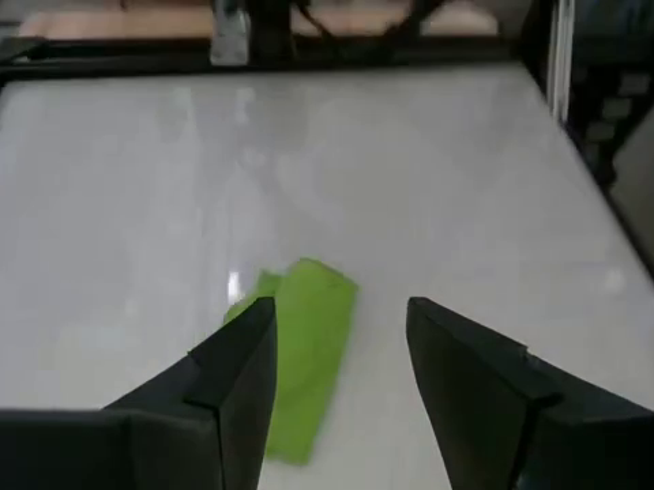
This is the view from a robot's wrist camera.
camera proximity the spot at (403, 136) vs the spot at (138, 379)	The spot at (138, 379)
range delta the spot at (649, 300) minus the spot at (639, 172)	-9.8 cm
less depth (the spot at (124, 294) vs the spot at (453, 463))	The spot at (453, 463)
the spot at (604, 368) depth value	38.3 cm
